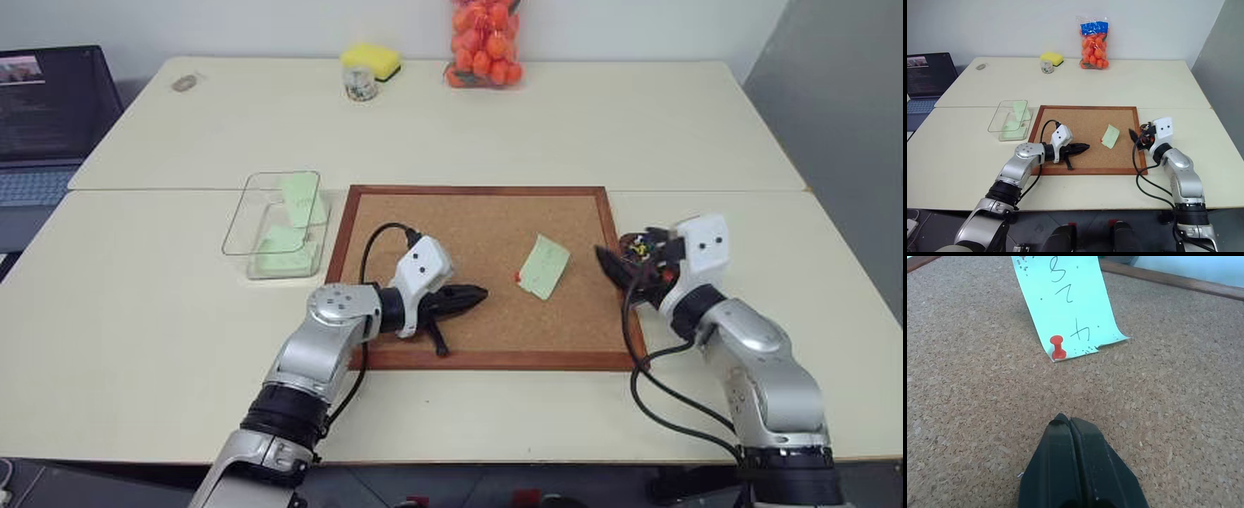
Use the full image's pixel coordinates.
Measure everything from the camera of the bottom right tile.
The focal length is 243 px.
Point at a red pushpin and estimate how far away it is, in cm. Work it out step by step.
Pixel: (1059, 347)
Endpoints: (1056, 334), (1059, 359)
Size in pixels = √((1059 − 1056)² + (359 − 334)²) = 25 px
True size ≈ 1.3 cm
Depth = focal length × true size ÷ size in pixels = 243 × 1.3 ÷ 25 = 12.6 cm
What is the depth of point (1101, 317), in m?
0.150
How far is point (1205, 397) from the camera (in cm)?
12.0
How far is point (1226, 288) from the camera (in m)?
0.190
